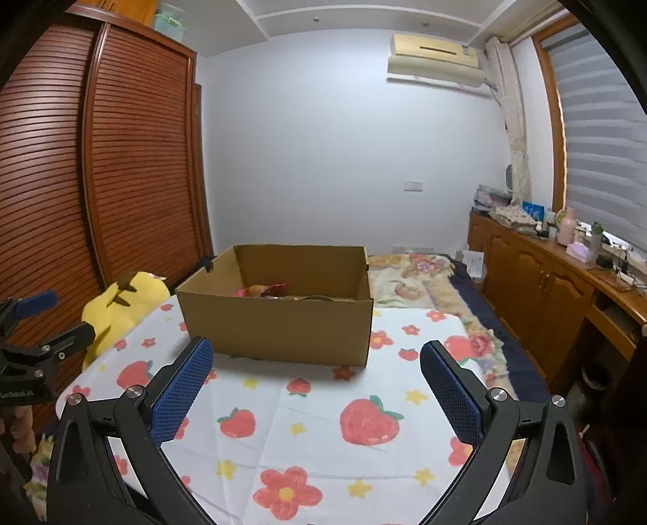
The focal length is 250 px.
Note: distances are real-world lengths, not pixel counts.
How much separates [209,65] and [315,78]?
1.14m

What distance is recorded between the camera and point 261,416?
275mm

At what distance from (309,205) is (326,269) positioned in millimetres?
1721

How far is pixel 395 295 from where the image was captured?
3.614 ft

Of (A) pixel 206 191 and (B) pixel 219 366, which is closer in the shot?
(B) pixel 219 366

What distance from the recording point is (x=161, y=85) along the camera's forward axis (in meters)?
0.79

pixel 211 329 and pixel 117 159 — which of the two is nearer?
pixel 211 329

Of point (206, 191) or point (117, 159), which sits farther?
point (206, 191)

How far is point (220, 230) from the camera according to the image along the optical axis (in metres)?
2.38

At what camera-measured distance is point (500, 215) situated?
1.43 meters

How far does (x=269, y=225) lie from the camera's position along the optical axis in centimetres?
229.5

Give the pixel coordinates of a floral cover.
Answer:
[421,275]

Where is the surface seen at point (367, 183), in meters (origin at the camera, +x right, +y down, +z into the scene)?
(0.436, -0.723, 2.036)

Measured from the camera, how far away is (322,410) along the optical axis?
287 millimetres

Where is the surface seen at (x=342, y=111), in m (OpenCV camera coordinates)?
(0.220, -1.327, 1.812)

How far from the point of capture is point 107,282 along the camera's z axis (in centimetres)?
68.8

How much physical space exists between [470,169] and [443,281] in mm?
1361

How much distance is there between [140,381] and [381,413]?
37.5 centimetres
